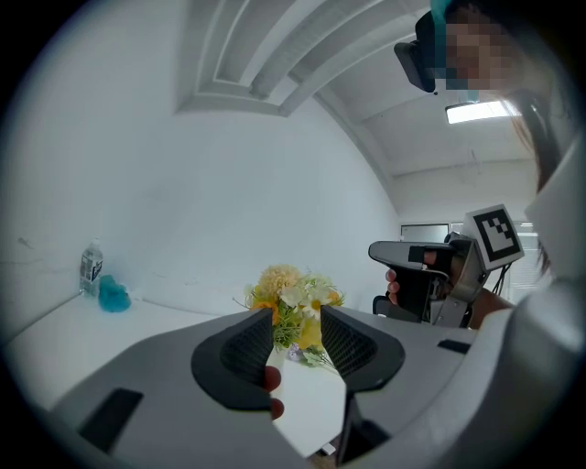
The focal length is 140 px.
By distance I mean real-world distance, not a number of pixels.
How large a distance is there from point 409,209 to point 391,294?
312.4 cm

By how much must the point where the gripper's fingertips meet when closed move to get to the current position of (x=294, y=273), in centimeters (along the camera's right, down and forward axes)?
(-0.9, -0.3, 7.5)

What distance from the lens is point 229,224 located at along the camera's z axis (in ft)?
1.936

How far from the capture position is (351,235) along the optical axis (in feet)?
3.924

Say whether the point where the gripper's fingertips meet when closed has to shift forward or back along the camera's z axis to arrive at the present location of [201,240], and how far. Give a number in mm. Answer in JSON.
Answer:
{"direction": "forward", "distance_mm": 409}

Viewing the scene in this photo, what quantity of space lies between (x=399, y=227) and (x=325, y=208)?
2360 millimetres

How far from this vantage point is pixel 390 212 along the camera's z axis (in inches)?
79.64

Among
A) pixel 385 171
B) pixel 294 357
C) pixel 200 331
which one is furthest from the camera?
pixel 385 171

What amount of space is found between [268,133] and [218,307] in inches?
38.21

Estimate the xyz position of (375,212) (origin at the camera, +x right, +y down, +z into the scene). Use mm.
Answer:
(1020, -306, 1589)

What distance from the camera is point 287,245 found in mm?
779

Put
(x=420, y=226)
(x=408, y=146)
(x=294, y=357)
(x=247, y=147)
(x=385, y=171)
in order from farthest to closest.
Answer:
(x=385, y=171) → (x=420, y=226) → (x=408, y=146) → (x=247, y=147) → (x=294, y=357)

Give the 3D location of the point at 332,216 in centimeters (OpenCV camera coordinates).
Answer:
(28.9, -15.0, 103.2)

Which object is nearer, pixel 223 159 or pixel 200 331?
pixel 200 331

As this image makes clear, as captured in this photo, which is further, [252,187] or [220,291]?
[252,187]

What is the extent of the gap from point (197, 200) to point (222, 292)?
16.67 inches

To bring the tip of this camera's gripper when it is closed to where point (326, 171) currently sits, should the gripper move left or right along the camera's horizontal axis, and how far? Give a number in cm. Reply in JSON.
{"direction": "right", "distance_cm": 23.6}

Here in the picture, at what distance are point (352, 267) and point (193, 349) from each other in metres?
1.339

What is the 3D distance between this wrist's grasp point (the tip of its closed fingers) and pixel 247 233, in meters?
0.585

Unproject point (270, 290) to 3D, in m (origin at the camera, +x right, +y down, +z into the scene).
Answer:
(-0.030, 0.067, 0.162)

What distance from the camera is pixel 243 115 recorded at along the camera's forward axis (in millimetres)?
602

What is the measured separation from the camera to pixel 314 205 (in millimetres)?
913

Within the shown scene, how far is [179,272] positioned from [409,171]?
147.11 inches

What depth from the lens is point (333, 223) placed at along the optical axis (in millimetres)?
1039

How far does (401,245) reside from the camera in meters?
0.146

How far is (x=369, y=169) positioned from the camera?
5.067 feet

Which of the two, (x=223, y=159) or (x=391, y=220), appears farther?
(x=391, y=220)
